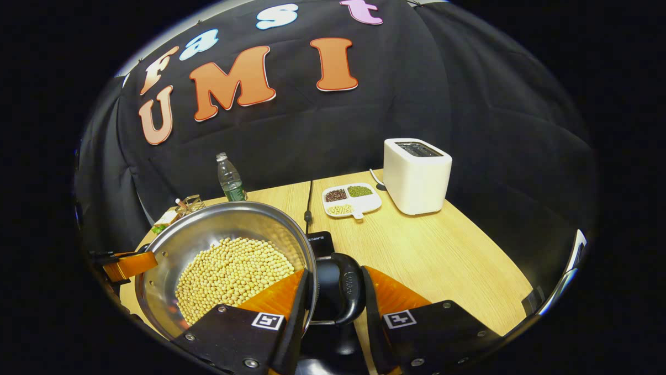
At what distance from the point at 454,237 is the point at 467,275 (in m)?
0.12

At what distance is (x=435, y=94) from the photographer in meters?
0.63

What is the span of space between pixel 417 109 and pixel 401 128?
0.458 feet

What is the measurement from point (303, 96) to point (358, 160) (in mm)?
391

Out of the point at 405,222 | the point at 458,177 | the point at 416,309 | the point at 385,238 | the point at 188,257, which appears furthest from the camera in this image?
the point at 458,177

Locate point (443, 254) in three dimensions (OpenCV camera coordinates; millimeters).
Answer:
(226, 154, 286)

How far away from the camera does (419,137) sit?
29.35 inches

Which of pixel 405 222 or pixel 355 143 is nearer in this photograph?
pixel 405 222

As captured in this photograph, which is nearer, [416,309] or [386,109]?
[416,309]

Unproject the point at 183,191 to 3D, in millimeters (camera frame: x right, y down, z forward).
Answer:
(-816, 15, 705)

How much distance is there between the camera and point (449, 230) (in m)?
0.34

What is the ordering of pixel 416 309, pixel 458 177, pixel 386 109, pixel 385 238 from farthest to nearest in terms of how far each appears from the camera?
pixel 458 177 → pixel 386 109 → pixel 385 238 → pixel 416 309

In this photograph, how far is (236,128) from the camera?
2.007 ft

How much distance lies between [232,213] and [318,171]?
557mm

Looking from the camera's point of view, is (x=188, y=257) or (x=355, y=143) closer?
(x=188, y=257)

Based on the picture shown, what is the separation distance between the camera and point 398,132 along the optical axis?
72.6 centimetres

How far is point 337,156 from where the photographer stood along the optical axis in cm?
74.6

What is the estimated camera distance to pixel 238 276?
184 mm

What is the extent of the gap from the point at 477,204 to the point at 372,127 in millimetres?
672

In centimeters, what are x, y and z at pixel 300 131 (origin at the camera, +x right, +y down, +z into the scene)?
(-13.1, -25.7, 67.1)

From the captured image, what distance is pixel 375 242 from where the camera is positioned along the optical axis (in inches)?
14.13

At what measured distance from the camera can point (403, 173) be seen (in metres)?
0.37

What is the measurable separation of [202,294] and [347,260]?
0.691ft
